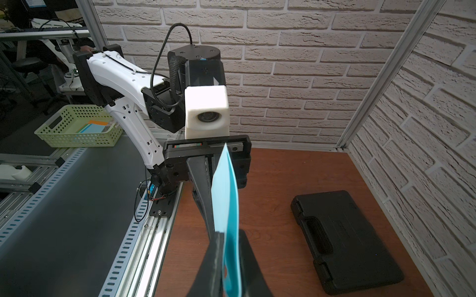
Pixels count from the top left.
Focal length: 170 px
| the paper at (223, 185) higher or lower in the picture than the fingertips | higher |
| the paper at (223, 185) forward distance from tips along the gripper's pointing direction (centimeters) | 1.3 |
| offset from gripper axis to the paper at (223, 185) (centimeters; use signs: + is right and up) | (-0.5, 2.7) |
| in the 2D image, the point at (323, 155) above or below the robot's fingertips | above |
